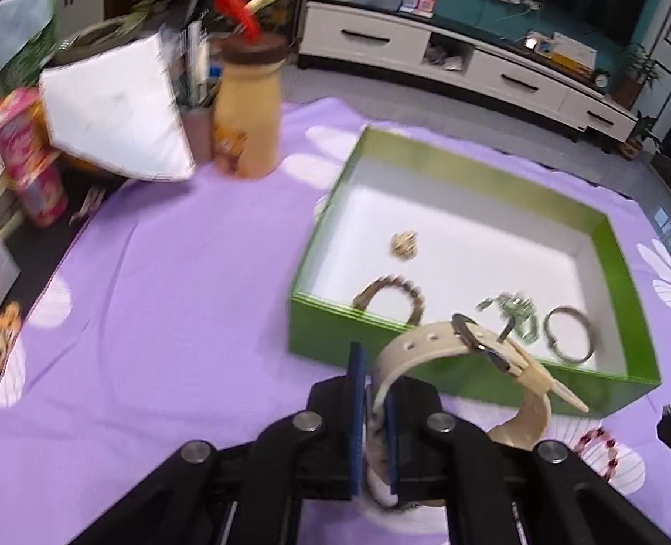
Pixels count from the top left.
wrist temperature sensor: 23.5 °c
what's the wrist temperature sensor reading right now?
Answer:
the wrist temperature sensor reads 23.5 °c.
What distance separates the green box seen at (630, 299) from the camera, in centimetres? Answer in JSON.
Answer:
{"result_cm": 23.9}
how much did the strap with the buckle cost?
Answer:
can't tell from a photo
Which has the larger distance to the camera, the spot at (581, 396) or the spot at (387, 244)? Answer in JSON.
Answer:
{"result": "spot at (387, 244)"}
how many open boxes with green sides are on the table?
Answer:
there's one open box with green sides.
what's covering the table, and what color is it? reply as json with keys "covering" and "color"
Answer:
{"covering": "tablecloth", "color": "purple"}
